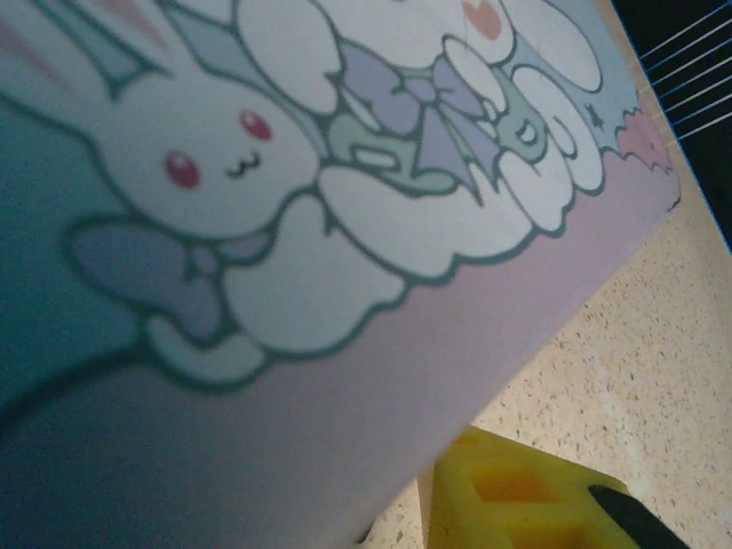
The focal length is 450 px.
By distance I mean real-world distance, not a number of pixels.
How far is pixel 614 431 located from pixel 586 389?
0.025 meters

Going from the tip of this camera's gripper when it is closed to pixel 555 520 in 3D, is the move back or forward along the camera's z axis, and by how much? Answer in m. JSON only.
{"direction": "back", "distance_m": 0.036}

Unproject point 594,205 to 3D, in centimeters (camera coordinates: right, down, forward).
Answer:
(3.6, -1.1, 6.9)

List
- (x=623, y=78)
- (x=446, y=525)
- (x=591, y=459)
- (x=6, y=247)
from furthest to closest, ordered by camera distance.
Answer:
1. (x=591, y=459)
2. (x=623, y=78)
3. (x=446, y=525)
4. (x=6, y=247)

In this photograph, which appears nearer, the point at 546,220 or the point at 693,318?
the point at 546,220

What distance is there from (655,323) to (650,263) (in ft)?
0.159

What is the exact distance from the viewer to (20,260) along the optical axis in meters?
0.033

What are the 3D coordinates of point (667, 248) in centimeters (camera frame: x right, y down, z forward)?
(22.2, -1.9, 32.5)

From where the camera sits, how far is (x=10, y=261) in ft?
0.106

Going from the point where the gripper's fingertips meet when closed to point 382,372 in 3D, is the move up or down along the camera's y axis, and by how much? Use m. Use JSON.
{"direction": "up", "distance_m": 0.025}

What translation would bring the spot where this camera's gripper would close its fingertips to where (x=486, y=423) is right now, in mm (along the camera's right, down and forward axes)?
(38, 14, 50)

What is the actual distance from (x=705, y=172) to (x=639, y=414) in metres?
0.437

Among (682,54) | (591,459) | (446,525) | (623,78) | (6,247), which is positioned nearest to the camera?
(6,247)

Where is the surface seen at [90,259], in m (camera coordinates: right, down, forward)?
(-0.022, -0.001, 0.035)

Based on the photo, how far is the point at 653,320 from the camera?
0.262 m

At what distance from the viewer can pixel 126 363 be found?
1.36 inches

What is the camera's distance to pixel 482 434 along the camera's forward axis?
0.260 feet

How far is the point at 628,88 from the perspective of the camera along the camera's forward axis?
91 mm

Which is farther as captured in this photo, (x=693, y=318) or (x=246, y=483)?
(x=693, y=318)

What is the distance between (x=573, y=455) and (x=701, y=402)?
15.9 centimetres

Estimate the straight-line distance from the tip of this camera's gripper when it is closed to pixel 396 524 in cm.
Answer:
3.4

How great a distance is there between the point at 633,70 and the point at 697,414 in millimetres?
362

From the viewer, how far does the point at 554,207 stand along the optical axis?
63mm

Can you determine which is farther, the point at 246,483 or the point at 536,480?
the point at 536,480

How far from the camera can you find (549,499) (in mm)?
61

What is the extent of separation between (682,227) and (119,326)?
442 millimetres

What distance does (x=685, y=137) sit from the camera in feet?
1.699
